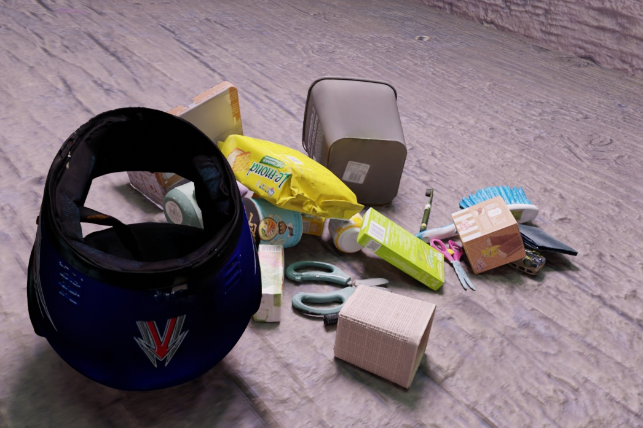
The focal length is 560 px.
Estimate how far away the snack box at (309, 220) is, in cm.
102.7
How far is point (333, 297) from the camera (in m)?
0.851
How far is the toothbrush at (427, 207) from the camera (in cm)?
113.4
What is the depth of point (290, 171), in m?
0.911
